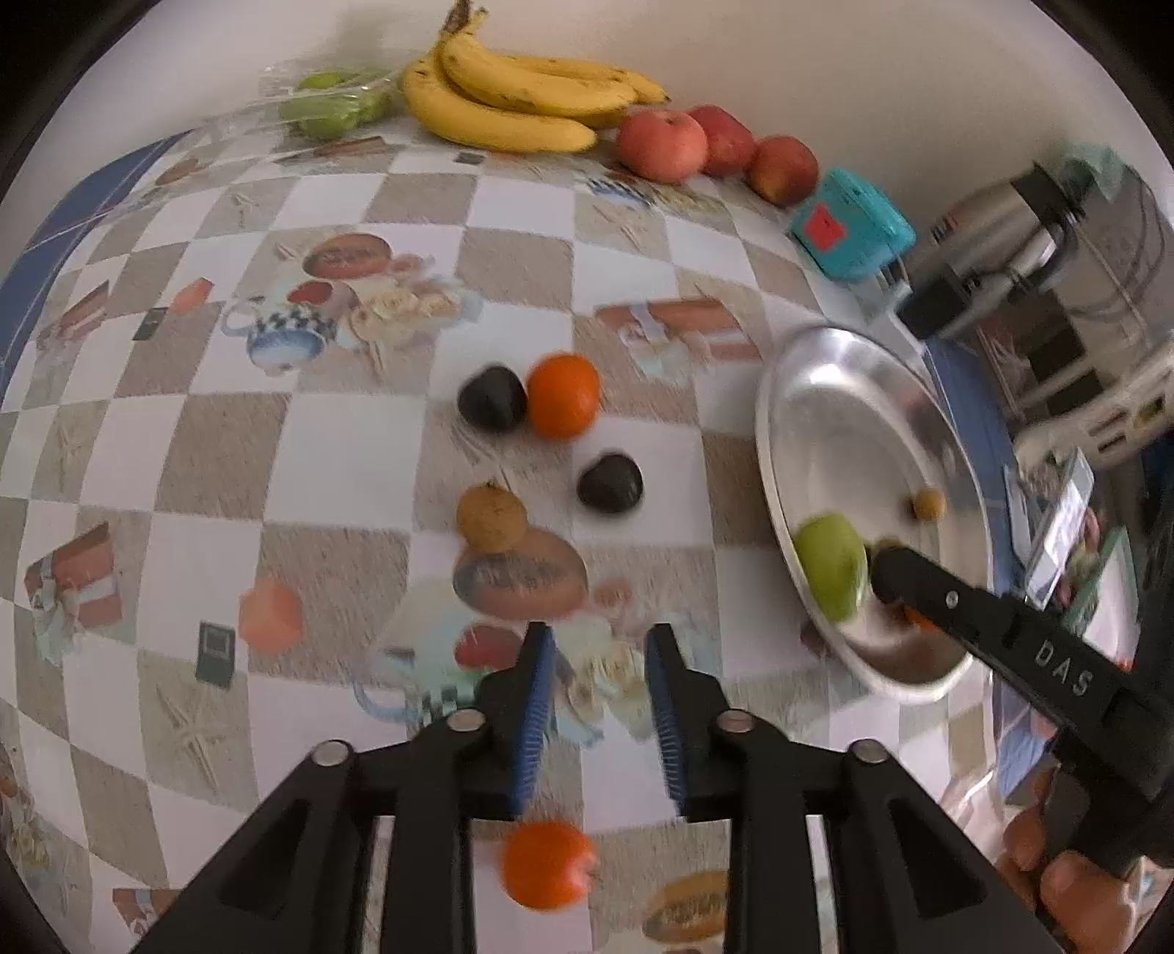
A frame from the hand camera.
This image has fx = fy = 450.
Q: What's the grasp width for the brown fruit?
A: Around 0.026 m
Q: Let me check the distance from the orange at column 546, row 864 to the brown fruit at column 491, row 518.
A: Around 0.123 m
